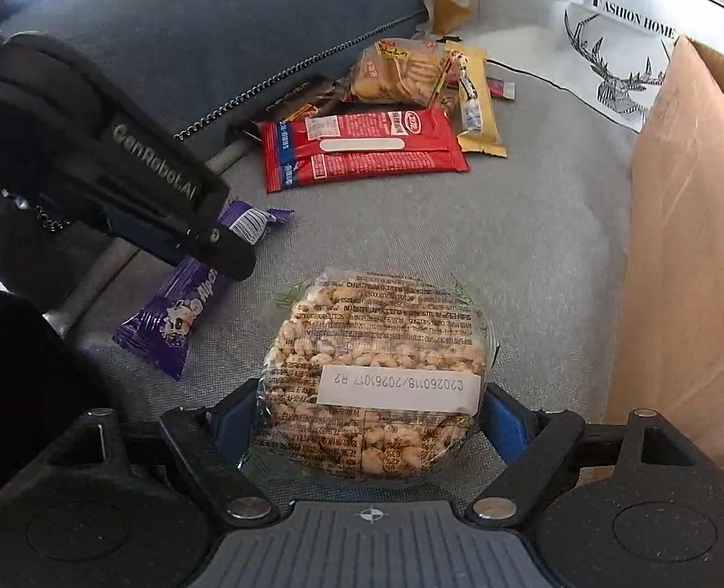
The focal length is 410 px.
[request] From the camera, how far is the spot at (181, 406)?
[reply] Looks like 17.5 cm.
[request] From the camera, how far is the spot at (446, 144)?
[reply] Looks like 28.3 cm.
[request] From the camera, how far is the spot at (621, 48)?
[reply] Looks like 40.7 cm.
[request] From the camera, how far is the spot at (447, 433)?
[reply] Looks like 11.0 cm.
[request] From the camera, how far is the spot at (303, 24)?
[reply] Looks like 29.1 cm.
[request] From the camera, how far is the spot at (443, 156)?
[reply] Looks like 27.7 cm.
